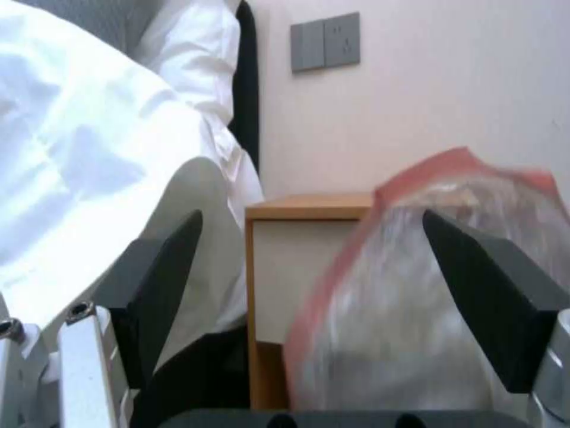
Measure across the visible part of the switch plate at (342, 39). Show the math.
Real size ~ 8.5 cm
Edge pixels: (324, 40), (359, 39)
Apparent size = sqrt((359 - 324)**2 + (40 - 39)**2) = 35 px
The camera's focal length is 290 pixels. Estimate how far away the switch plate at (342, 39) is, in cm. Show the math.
Depth = focal length * real size / apparent size = 290 * 8.5 / 35 = 70.4 cm
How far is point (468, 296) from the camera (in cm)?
9.6
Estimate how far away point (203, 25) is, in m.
0.628
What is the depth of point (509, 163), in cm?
63.5
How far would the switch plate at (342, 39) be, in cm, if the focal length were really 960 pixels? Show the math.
Depth = focal length * real size / apparent size = 960 * 8.5 / 35 = 233.1 cm
